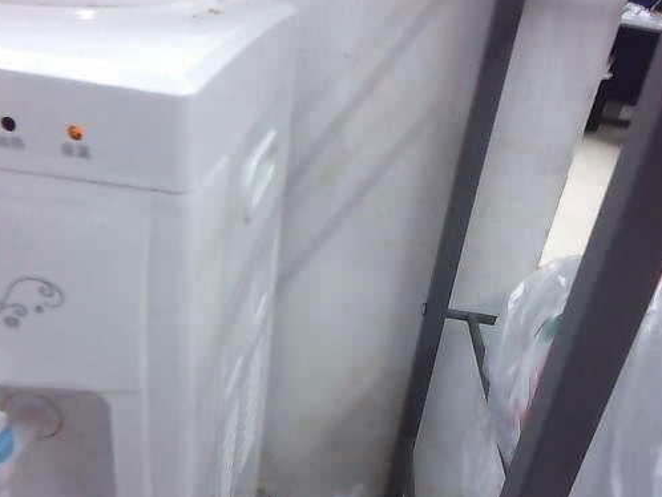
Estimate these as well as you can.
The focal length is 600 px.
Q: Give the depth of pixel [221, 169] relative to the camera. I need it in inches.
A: 11.4 in
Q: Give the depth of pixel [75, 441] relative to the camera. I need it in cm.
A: 35.6 cm
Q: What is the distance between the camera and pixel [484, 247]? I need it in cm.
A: 56.3 cm
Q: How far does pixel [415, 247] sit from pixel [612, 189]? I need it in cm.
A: 39.0 cm
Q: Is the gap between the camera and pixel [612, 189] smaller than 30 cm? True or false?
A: True
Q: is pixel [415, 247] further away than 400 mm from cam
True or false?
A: True
